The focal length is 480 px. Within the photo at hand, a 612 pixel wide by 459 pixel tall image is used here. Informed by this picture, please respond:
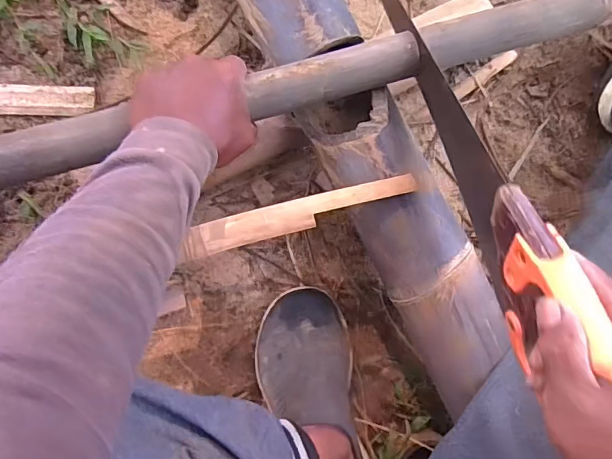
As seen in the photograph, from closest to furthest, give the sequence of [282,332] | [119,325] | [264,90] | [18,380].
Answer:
[18,380]
[119,325]
[264,90]
[282,332]

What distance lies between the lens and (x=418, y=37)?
0.431m

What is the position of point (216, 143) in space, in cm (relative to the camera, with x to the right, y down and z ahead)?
(-7.2, -7.0, 38.6)

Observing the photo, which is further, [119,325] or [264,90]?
[264,90]

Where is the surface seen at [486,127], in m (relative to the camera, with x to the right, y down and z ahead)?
(0.238, -0.134, 0.622)

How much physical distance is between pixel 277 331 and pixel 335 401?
0.098 metres

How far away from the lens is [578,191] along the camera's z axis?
2.021ft

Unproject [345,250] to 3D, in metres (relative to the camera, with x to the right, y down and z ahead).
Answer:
(0.049, 0.027, 0.591)

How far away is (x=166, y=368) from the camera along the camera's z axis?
0.559 m

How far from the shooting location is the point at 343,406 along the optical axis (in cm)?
50.4

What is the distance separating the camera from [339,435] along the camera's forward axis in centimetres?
49.2

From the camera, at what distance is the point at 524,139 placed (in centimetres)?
62.9

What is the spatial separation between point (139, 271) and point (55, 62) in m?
0.426

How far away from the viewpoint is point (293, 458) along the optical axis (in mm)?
434

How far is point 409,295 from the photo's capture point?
48.1 centimetres

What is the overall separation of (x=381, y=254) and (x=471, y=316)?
0.107m

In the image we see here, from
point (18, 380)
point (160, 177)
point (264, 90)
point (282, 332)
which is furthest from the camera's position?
point (282, 332)

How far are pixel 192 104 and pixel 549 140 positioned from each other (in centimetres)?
48.1

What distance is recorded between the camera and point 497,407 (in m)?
0.430

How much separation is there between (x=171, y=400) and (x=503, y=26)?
44.0cm

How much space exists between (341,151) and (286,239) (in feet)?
0.517

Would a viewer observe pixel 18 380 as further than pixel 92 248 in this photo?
No

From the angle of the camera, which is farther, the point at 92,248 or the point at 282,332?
the point at 282,332
